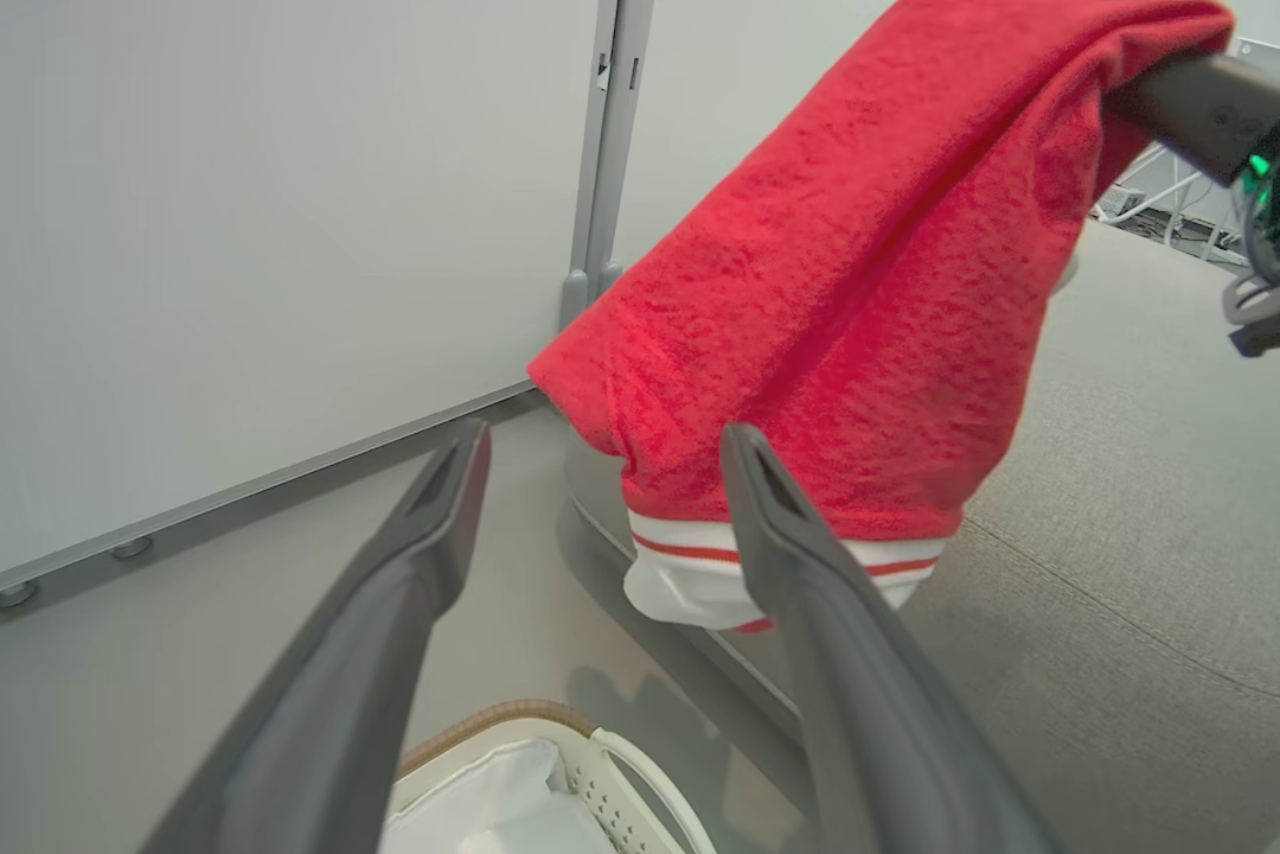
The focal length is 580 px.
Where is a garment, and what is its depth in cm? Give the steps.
Location: (850, 297)
Edges: (767, 139), (1023, 398)
Size in pixels = sqrt((1023 - 767)**2 + (398 - 139)**2) = 364 px
Actual size ~ 9.9 cm
Distance from the camera = focal length * actual size / size in pixels = 580 * 9.9 / 364 = 15.8 cm
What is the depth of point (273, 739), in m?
0.054
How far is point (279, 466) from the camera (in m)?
0.631
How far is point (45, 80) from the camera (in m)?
0.355
